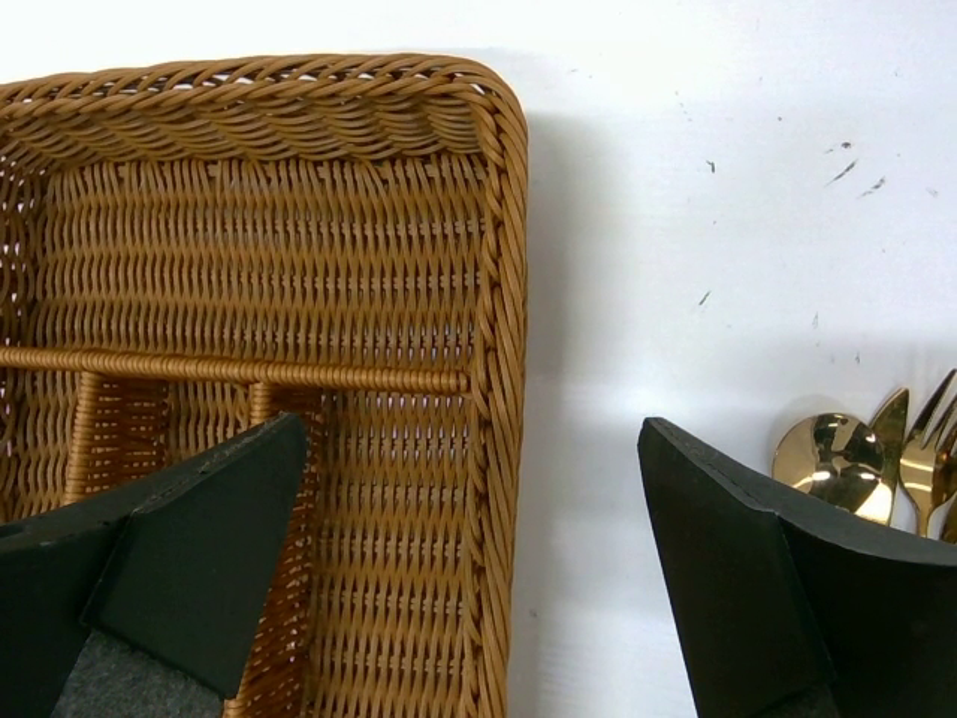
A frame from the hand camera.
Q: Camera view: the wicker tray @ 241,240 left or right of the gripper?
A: Left
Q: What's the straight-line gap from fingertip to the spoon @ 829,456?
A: 15.1 cm
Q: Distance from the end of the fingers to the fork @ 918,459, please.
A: 19.9 cm
